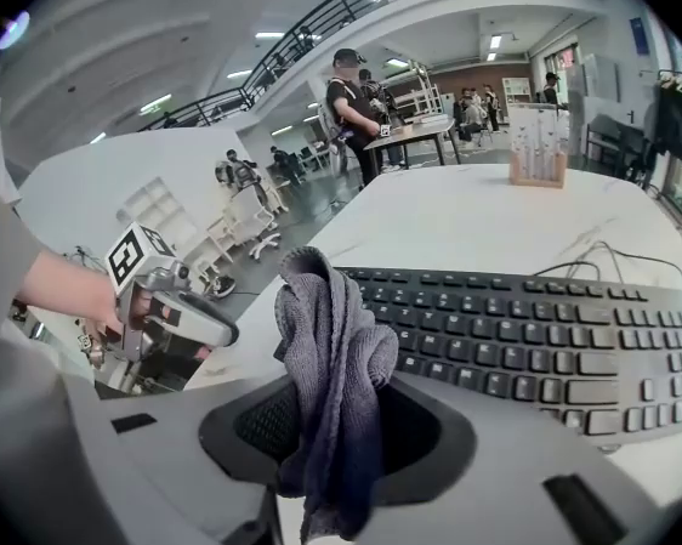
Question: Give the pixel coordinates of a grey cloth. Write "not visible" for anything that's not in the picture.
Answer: 330,344

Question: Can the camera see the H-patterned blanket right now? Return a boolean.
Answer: false

